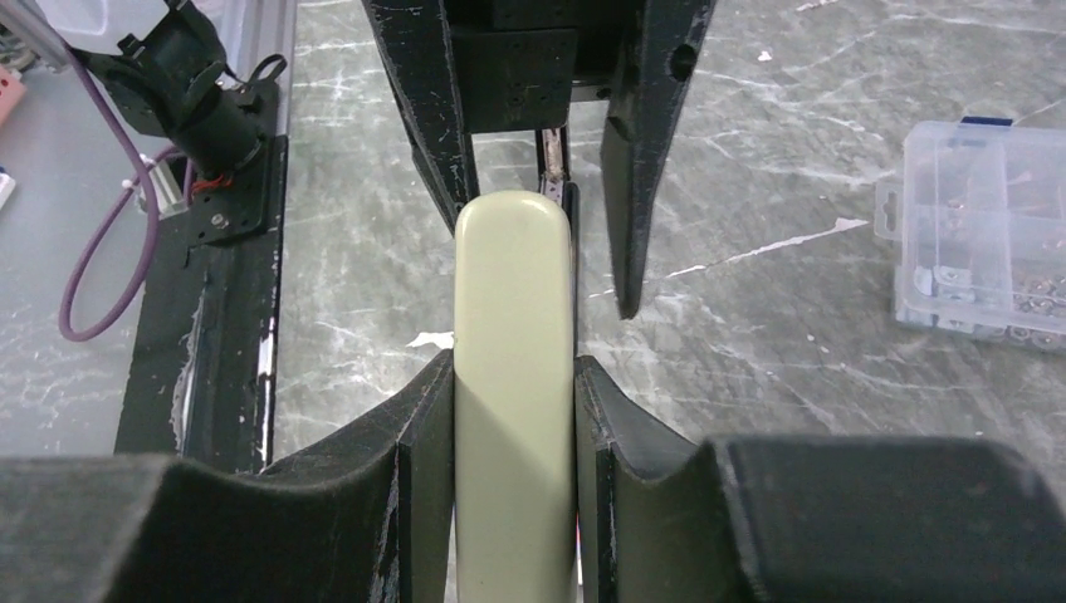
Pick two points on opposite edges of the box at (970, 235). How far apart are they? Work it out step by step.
Actual size ≈ 13.4 cm
Endpoints: (970, 124), (970, 336)
Size in pixels = 336 - 124 = 212 px
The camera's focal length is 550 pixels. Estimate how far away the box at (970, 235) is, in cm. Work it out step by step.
Depth = focal length · actual size / size in pixels = 550 · 13.4 / 212 = 34.8 cm
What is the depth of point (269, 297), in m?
0.431
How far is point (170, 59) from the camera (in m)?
0.395
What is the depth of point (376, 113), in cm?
51.4
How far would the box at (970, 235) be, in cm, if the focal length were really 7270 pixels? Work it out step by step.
Depth = focal length · actual size / size in pixels = 7270 · 13.4 / 212 = 459.5 cm
